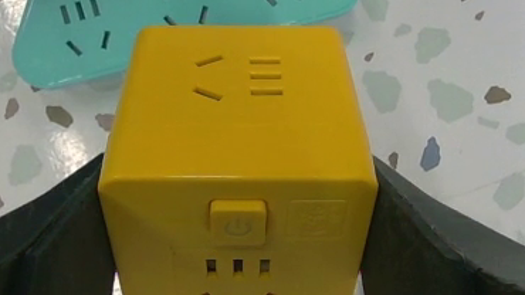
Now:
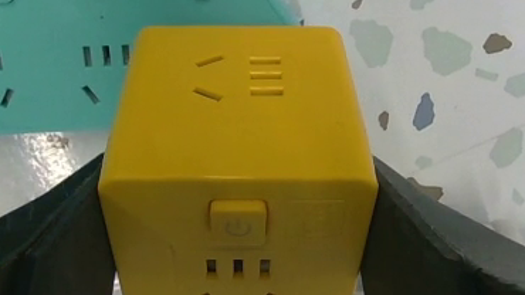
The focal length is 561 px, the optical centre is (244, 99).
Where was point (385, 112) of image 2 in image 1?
[394, 153]
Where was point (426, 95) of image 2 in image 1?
[432, 139]
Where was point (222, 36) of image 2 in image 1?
moved
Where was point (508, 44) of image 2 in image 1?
[508, 96]
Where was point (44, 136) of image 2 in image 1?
hidden
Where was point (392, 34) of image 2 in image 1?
[400, 84]
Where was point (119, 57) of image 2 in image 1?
hidden
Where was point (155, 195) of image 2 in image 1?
moved
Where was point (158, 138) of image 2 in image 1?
moved
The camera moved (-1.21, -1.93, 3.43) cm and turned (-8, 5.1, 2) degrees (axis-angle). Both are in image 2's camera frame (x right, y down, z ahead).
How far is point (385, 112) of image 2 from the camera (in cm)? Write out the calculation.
In image 1: (394, 153)
Lens distortion: small
Corrected for the turn = (394, 153) rotated by (8, -5.1, -2) degrees = (342, 70)
Shift in x = 342 − 385 = -43 px
Pixels from centre = 342 − 244 = 98 px
Depth = (focal length × move right − pixels from centre × move ahead) / shift = (561 × (-1.21) − 98 × 3.43) / (-43) = (-678.81 − 336.14) / (-43) = -1014.95 / (-43) = 23.6 cm
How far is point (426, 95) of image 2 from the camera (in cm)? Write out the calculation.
In image 1: (432, 139)
Lens distortion: small
Corrected for the turn = (432, 139) rotated by (8, -5.1, -2) degrees = (378, 55)
Shift in x = 378 − 426 = -48 px
Pixels from centre = 378 − 244 = 134 px
Depth = (focal length × move right − pixels from centre × move ahead) / shift = (561 × (-1.21) − 134 × 3.43) / (-48) = (-678.81 − 459.62) / (-48) = -1138.43 / (-48) = 23.7 cm
